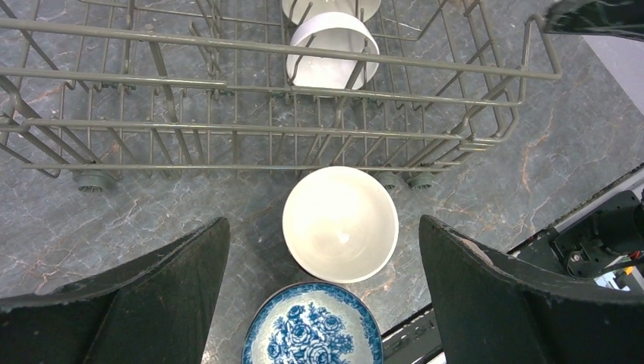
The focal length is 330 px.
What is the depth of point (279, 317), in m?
0.304
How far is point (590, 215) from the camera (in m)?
0.493
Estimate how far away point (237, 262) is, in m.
0.370
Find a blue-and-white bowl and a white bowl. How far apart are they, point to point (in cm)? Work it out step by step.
Blue-and-white bowl: pixel (314, 326), depth ≈ 31.8 cm
White bowl: pixel (339, 216), depth ≈ 36.4 cm
Gap in the image plane ≈ 10.6 cm
Depth gap = 36.4 - 31.8 = 4.6 cm
Straight-line distance = √(gap in the image plane² + depth gap²) = √(10.6² + 4.6²) = 11.6 cm
